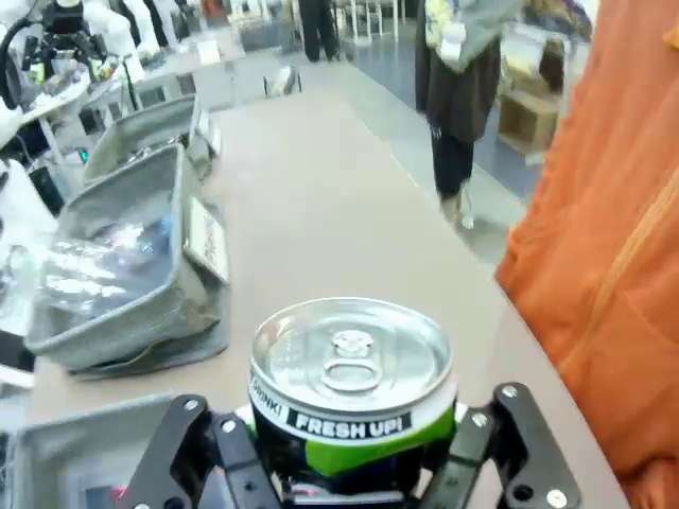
Q1. Where along the depth axis is the spot at pixel <435, 52>, counting from the camera, in centimetres? Round it.
A1. 116 centimetres

Q2. Find the real distance, not the image one, between the spot at pixel <609, 283> and the spot at pixel <33, 220>. Use centimetres. Round it.
A2. 102 centimetres

Q3. The spot at pixel <609, 283> or the spot at pixel <33, 220>, which one's closer?
A3. The spot at pixel <609, 283>

Q4. Which sits further from the lens, the spot at pixel <208, 331> or the spot at pixel <530, 97>?
A4. The spot at pixel <530, 97>

Q5. how far away is the spot at pixel <354, 76> from the camera in this shot
Use centimetres. Round it.
A5. 359 centimetres

Q6. Tell me how far it is between the spot at pixel <354, 76> and the spot at pixel <435, 52>. Use centimetres. Round it.
A6. 271 centimetres

Q7. Taking depth into account, what's the distance between the spot at pixel <208, 331> and the spot at pixel <619, 378>, in centimetres? Round it.
A7. 41 centimetres

Q8. Need depth of the spot at pixel <619, 378> from the camera. Use centimetres. Round it.
A8. 27 centimetres

